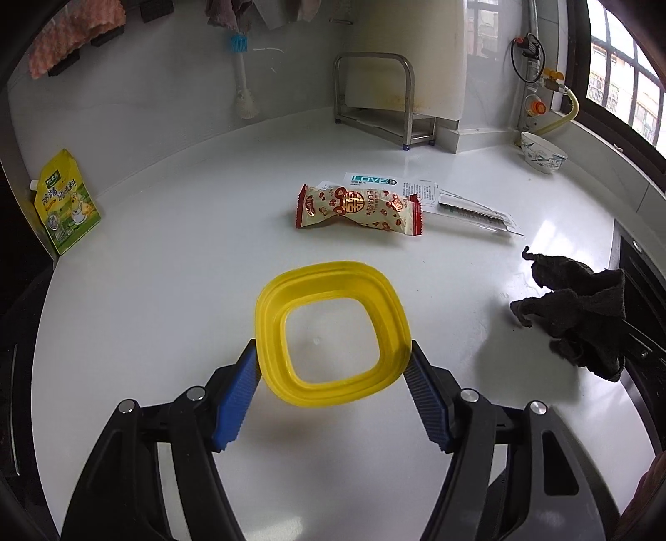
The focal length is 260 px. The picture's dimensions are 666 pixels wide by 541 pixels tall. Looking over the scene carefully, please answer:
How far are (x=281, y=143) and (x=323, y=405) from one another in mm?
454

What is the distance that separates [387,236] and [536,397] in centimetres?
19.3

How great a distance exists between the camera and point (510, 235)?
0.235m

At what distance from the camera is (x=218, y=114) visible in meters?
0.370

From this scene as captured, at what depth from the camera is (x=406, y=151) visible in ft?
1.232

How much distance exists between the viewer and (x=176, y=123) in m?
0.335

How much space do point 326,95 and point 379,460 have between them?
0.603 m

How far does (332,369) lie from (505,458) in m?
0.136

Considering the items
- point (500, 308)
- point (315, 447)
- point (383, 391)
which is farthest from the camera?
point (500, 308)

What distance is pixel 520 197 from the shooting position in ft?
0.954

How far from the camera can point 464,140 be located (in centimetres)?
36.7

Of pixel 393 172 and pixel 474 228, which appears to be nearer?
pixel 474 228

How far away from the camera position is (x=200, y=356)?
164mm

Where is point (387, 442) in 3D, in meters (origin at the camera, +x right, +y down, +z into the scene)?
(0.032, 0.095, 0.125)

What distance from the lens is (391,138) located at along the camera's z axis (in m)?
0.397

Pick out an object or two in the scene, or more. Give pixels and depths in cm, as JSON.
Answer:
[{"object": "white counter", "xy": [187, 249], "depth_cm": 24.0}, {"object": "yellow square container", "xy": [331, 332], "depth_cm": 17.5}]

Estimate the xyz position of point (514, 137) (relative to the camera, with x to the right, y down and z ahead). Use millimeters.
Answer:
(462, -363, 452)

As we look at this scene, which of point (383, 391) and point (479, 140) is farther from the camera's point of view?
point (479, 140)
